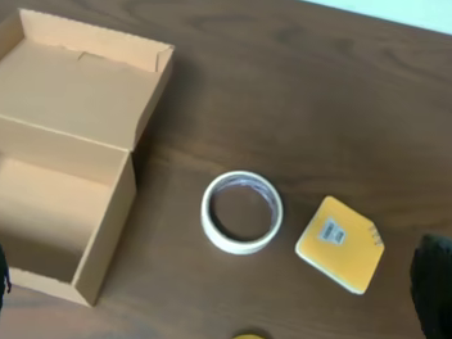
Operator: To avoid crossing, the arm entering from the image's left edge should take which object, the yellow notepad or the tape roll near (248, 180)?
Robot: the tape roll
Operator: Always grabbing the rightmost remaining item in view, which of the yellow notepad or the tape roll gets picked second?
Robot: the tape roll
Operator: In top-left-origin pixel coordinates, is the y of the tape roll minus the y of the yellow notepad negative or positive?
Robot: negative
